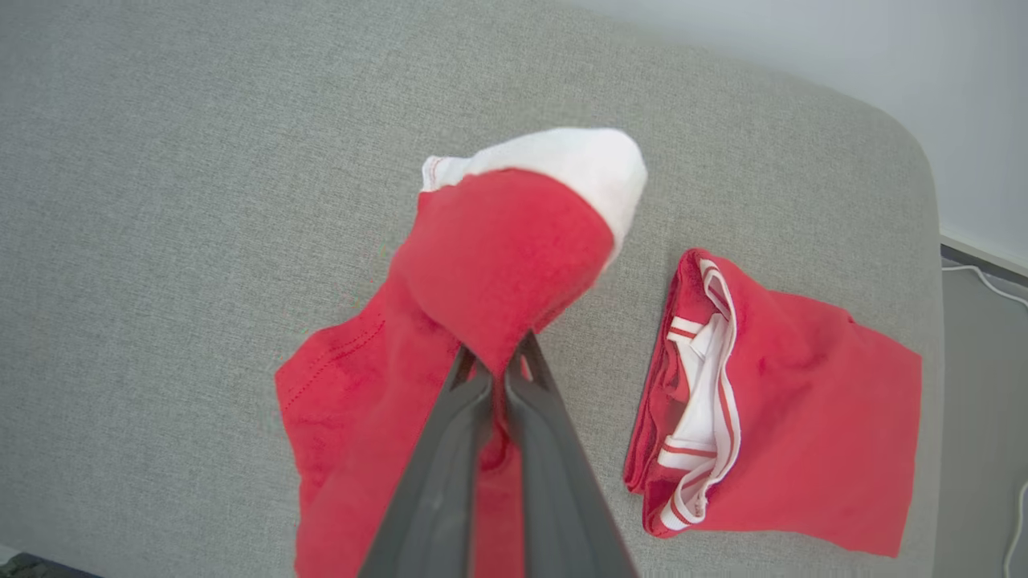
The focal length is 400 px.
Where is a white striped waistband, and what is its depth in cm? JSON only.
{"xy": [726, 413], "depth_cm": 22.9}
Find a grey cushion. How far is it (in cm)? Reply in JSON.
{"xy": [201, 201], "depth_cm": 23.6}
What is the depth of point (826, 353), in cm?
24.1
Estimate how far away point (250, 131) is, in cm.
24.8
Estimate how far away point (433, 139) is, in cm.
26.5
